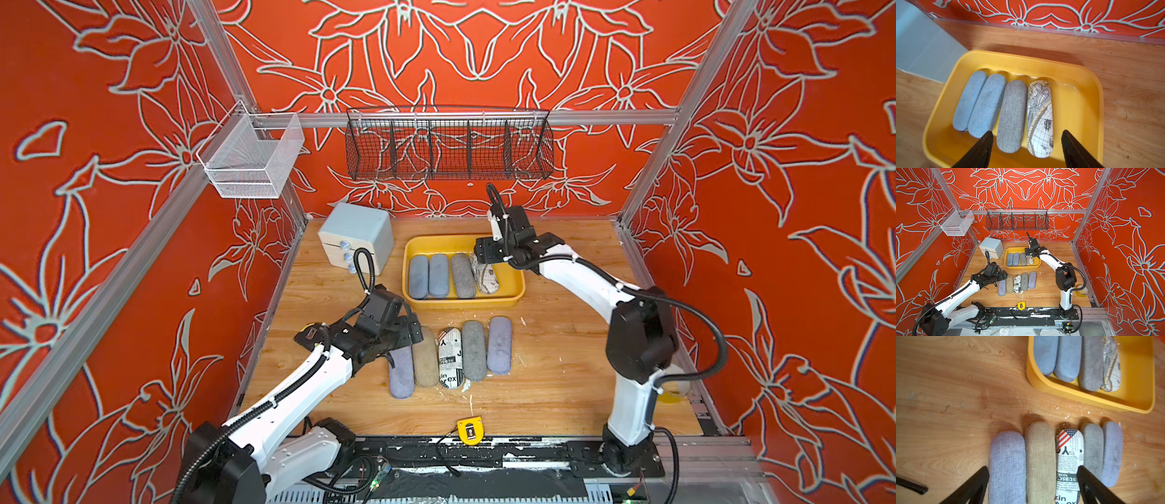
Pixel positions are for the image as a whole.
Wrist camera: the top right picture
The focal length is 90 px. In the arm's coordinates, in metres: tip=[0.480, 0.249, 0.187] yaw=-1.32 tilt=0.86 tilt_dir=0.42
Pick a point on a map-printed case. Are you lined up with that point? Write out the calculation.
Map-printed case: at (1040, 116)
Going straight down, the gripper lands at: (1038, 128)
Offset right in the image ≈ 0.003 m
Offset up in the image ≈ 0.025 m
Image right, in the arm's axes = (cos(yaw), sin(yaw)) = (cos(-1.32), sin(-1.32)) = (0.248, -0.969)
Image up, in the arm's axes = (-sin(yaw), cos(yaw)) = (0.969, 0.248)
Move = offset right · image right + offset up · image up = 0.003 · (0.248, -0.969) + 0.025 · (0.969, 0.248) = (0.025, 0.003) m
New position = tip + move = (0.480, 0.249) + (0.025, 0.003) = (0.505, 0.252) m
Distance to move = √(0.025² + 0.003²) = 0.025 m
Lined up (within 0.02 m)? 0.025 ≥ 0.02, so no
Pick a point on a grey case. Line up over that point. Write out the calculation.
Grey case: at (1012, 114)
Going straight down, the gripper lands at: (1038, 128)
Offset right in the image ≈ -0.061 m
Offset up in the image ≈ 0.027 m
Image right, in the arm's axes = (cos(yaw), sin(yaw)) = (cos(-1.32), sin(-1.32)) = (0.248, -0.969)
Image up, in the arm's axes = (-sin(yaw), cos(yaw)) = (0.969, 0.248)
Move = offset right · image right + offset up · image up = -0.061 · (0.248, -0.969) + 0.027 · (0.969, 0.248) = (0.011, 0.066) m
New position = tip + move = (0.480, 0.249) + (0.011, 0.066) = (0.491, 0.315) m
Distance to move = √(0.011² + 0.066²) = 0.067 m
Lined up already (within 0.02 m)? 0.067 ≥ 0.02, so no
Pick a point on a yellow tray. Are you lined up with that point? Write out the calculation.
Yellow tray: at (1027, 57)
Going straight down, the gripper lands at: (1038, 128)
Offset right in the image ≈ -0.019 m
Offset up in the image ≈ 0.146 m
Image right, in the arm's axes = (cos(yaw), sin(yaw)) = (cos(-1.32), sin(-1.32)) = (0.248, -0.969)
Image up, in the arm's axes = (-sin(yaw), cos(yaw)) = (0.969, 0.248)
Move = offset right · image right + offset up · image up = -0.019 · (0.248, -0.969) + 0.146 · (0.969, 0.248) = (0.137, 0.055) m
New position = tip + move = (0.480, 0.249) + (0.137, 0.055) = (0.617, 0.304) m
Distance to move = √(0.137² + 0.055²) = 0.148 m
Lined up (within 0.02 m)? 0.148 ≥ 0.02, so no
